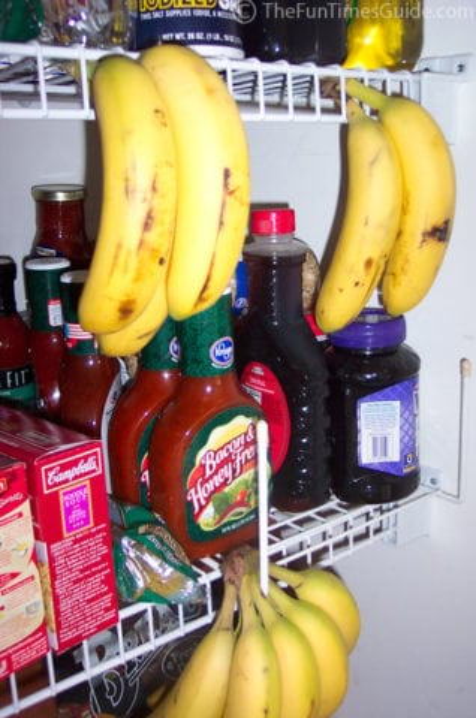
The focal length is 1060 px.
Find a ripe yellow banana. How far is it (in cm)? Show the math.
Position in the image: (130, 196)
Edges: (121, 328), (136, 62)
Span in pixels = √((136 − 121)² + (328 − 62)²) = 266 px
True span ≈ 16.1 cm
Distance from the camera = focal length × true span / span in pixels = 1060 × 16.1 / 266 = 64.2 cm
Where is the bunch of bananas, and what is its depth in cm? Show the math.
Position in the image: (163, 195)
Edges: (136, 350), (178, 45)
Span in pixels = √((178 − 136)² + (350 − 45)²) = 308 px
True span ≈ 19.1 cm
Distance from the camera = focal length × true span / span in pixels = 1060 × 19.1 / 308 = 65.7 cm
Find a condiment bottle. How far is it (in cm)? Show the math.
Position in the image: (285, 364)
Edges: (264, 211), (303, 507)
Span in pixels = √((303 − 264)² + (507 − 211)²) = 299 px
True span ≈ 23.5 cm
Distance from the camera = focal length × true span / span in pixels = 1060 × 23.5 / 299 = 83.3 cm
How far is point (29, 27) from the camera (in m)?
0.696
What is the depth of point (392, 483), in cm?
85.8
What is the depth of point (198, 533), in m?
0.787
